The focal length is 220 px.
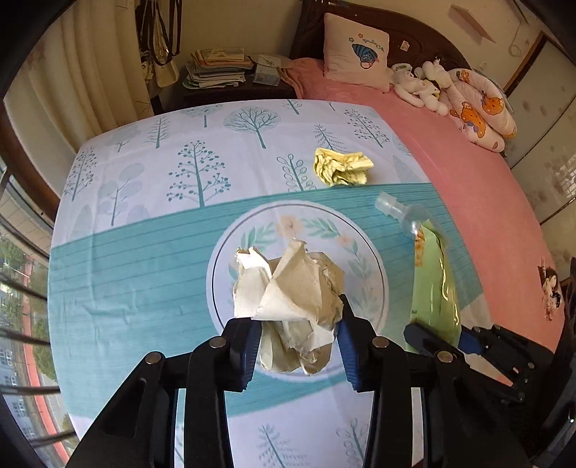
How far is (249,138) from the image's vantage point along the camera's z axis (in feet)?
0.992

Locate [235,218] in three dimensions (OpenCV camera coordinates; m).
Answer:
(-0.068, -0.030, 0.242)

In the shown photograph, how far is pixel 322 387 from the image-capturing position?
0.184 m

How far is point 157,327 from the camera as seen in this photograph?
17.4cm

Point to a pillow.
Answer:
(355, 54)

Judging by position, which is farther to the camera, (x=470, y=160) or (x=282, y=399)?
(x=470, y=160)

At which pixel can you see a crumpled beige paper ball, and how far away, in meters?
[288, 288], 0.085 meters

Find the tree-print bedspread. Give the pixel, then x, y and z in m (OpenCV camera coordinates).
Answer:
(144, 259), at (-0.163, 0.016, 0.198)

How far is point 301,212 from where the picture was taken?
0.861 ft

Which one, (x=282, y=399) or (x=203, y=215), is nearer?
(x=282, y=399)

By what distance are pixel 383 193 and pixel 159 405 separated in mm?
303

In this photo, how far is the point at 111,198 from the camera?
8.48 inches

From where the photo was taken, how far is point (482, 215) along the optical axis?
0.597 m

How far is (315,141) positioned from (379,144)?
13.5cm

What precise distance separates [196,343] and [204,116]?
13.60 inches

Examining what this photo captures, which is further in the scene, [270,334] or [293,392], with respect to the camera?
[293,392]

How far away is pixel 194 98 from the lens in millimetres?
631

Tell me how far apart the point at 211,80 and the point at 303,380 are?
938 mm

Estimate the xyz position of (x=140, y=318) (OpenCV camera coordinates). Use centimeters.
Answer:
(-15.6, 7.4, 17.3)

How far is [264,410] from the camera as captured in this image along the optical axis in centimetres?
16.4
